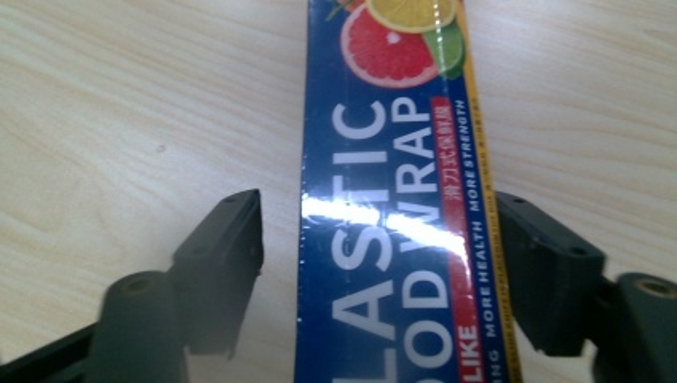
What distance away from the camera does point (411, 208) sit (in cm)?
8.1

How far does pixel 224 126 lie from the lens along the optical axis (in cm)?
15.0

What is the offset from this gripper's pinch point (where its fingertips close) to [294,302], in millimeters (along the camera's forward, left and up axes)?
(15, 25, -34)

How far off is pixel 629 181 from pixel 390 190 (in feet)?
0.422

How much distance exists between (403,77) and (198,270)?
6.9 cm

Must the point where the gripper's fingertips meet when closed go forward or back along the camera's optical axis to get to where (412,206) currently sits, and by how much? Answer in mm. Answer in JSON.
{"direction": "back", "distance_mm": 31}

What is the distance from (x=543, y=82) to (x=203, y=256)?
167mm

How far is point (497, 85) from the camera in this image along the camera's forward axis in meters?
0.161

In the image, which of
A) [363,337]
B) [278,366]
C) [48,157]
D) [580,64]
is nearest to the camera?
[363,337]

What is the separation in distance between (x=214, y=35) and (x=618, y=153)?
0.629 ft

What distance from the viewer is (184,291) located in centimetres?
6.6

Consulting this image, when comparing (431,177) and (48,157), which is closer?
(431,177)

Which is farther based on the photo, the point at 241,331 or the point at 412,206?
the point at 241,331

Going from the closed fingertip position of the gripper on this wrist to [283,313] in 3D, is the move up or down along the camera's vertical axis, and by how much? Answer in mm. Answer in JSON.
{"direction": "down", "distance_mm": 38}

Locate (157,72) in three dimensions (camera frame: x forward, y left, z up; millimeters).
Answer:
(159, 83, 55)

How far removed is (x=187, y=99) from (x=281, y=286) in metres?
0.093

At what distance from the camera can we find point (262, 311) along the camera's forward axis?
0.126 meters

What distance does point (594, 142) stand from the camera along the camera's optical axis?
15.2 centimetres

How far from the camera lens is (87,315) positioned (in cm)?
12.4

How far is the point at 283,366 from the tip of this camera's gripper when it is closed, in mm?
62

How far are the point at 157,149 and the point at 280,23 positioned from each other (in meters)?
0.084

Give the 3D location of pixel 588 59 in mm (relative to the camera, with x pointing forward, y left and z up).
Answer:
(167, -121, 64)

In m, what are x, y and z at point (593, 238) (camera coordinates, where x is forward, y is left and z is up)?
(0.138, -0.102, -0.019)

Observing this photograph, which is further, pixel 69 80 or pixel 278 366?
pixel 69 80

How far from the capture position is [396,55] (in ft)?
0.313

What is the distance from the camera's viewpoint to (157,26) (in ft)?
0.549

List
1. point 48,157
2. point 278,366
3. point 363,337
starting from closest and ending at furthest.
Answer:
point 363,337
point 278,366
point 48,157
